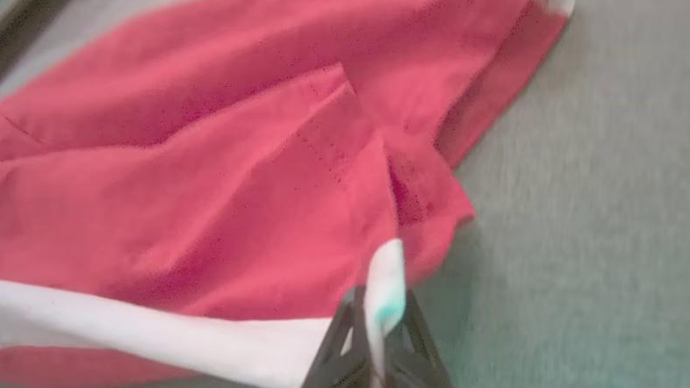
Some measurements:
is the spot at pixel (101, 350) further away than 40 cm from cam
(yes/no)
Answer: No
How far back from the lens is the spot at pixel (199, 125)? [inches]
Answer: 6.7 in
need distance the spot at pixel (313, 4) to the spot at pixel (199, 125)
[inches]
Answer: 2.6 in
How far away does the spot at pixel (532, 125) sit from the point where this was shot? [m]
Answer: 0.165 m
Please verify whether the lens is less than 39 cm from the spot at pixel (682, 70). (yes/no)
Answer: Yes
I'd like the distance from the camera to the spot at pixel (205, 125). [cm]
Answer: 16.9 cm
